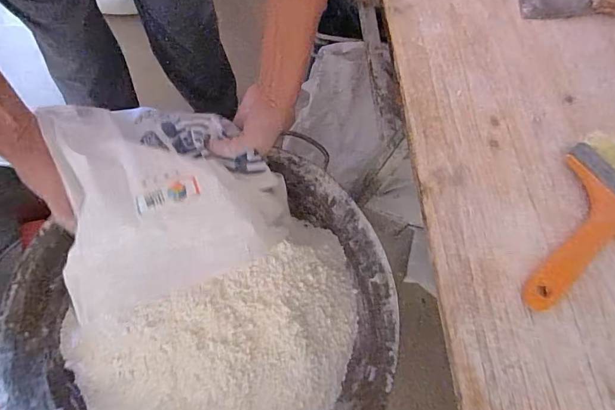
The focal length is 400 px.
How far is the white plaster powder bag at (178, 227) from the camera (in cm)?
47.7
